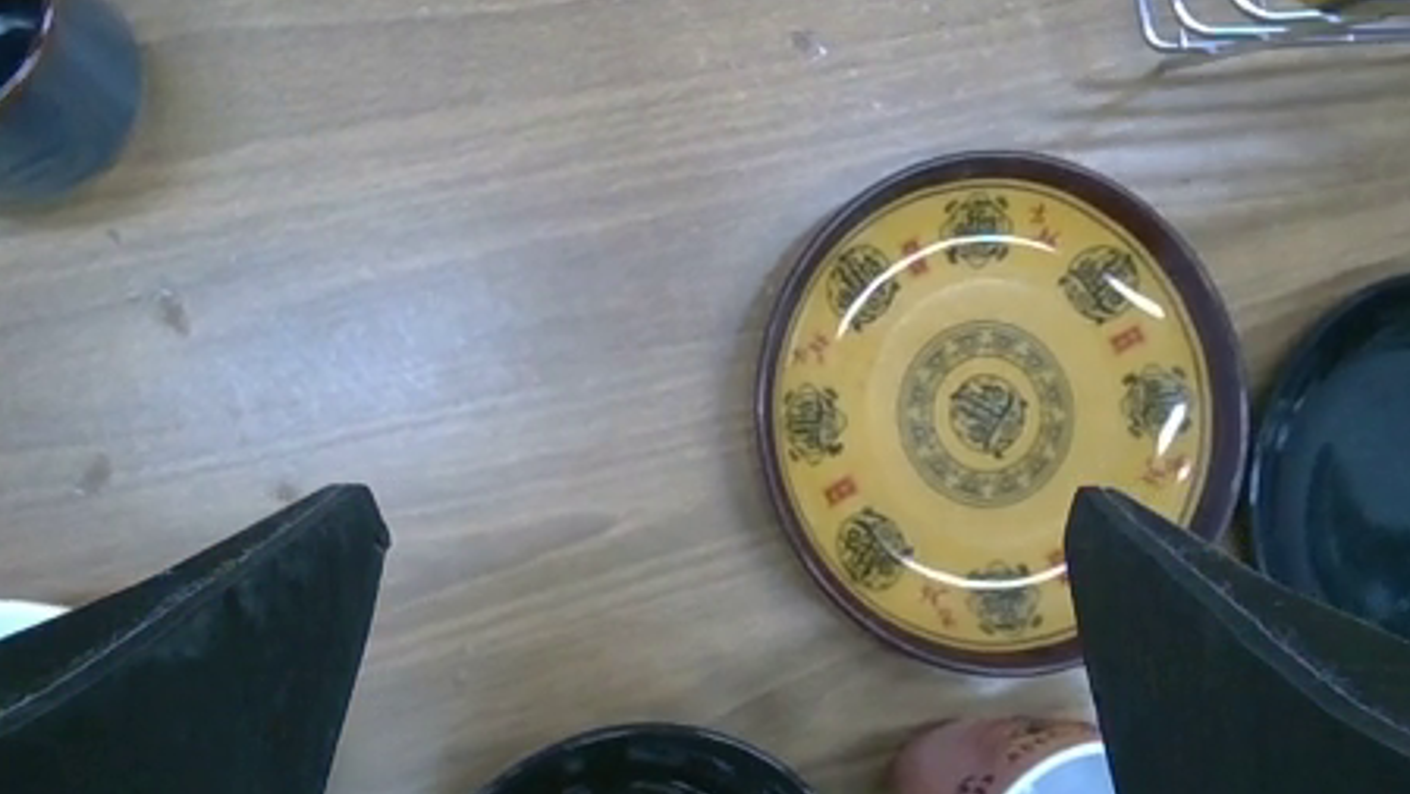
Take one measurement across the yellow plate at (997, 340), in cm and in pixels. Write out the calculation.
Actual size ≈ 15.0 cm
Opposite edges: (809, 567), (1180, 238)
Size in the image = √((1180 − 809)² + (567 − 238)²) = 496 px
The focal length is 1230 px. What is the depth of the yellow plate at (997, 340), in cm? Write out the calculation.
Distance from the camera = focal length × actual size / size in the image = 1230 × 15.0 / 496 = 37.2 cm
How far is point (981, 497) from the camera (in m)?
0.366
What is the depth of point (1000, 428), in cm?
36.9
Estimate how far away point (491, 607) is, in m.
0.337
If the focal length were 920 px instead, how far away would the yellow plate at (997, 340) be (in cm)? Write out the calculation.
Distance from the camera = focal length × actual size / size in the image = 920 × 15.0 / 496 = 27.8 cm
